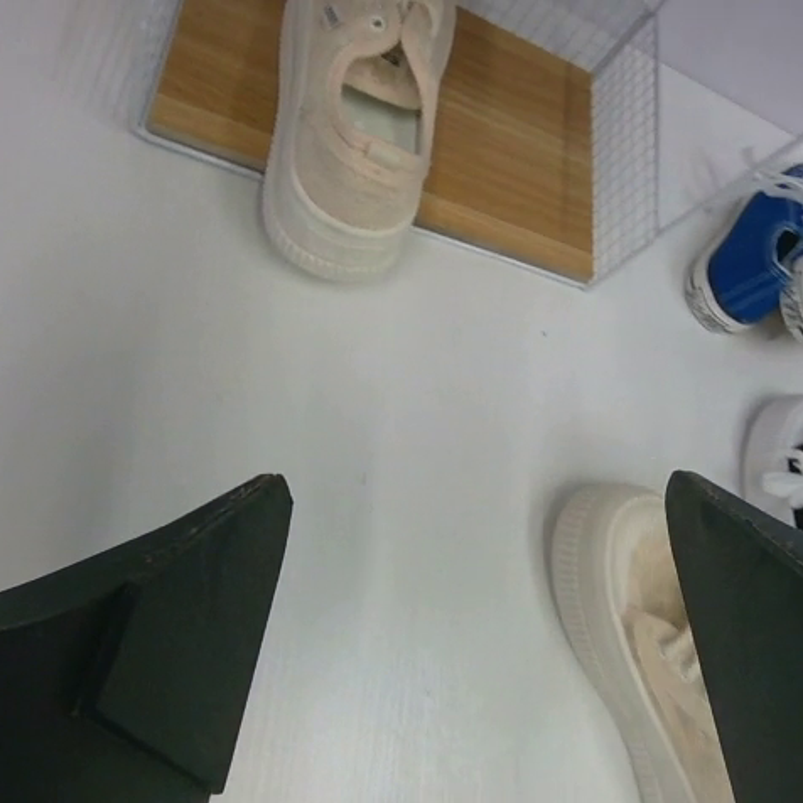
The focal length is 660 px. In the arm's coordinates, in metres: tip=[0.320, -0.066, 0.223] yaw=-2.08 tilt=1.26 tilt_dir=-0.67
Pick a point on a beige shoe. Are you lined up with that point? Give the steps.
Beige shoe: at (363, 63)
Going straight down, the gripper lands at: (291, 573)
Error right in the picture ≈ -0.003 m
Error up in the picture ≈ 0.255 m
Picture right, in the arm's axes = (cos(yaw), sin(yaw)) = (cos(-2.08), sin(-2.08)) = (-0.487, -0.873)
Picture up, in the arm's axes = (-sin(yaw), cos(yaw)) = (0.873, -0.487)
Move = error right × picture right + error up × picture up = -0.003 × (-0.487, -0.873) + 0.255 × (0.873, -0.487) = (0.224, -0.122) m
Goal = tip + move = (0.320, -0.066) + (0.224, -0.122) = (0.544, -0.188) m
Length of the move = √(0.224² + (-0.122)²) = 0.255 m
Lined up (within 0.02 m)? 0.255 ≥ 0.02, so no
